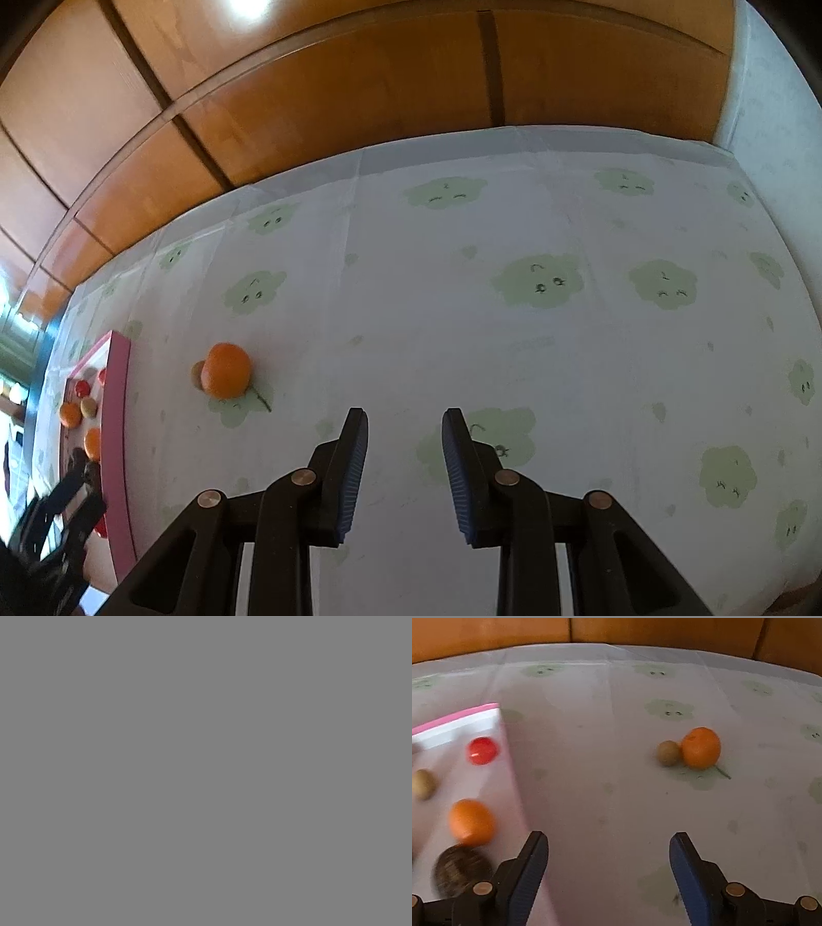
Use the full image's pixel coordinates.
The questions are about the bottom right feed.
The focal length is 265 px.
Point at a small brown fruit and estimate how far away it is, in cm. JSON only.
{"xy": [668, 753], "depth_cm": 24.7}
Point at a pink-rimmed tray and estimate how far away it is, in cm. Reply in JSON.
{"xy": [438, 727], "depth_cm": 23.9}
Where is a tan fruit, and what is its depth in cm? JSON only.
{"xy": [422, 784], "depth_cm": 19.4}
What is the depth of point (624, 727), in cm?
28.6
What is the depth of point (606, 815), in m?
0.21
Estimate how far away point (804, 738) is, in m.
0.30
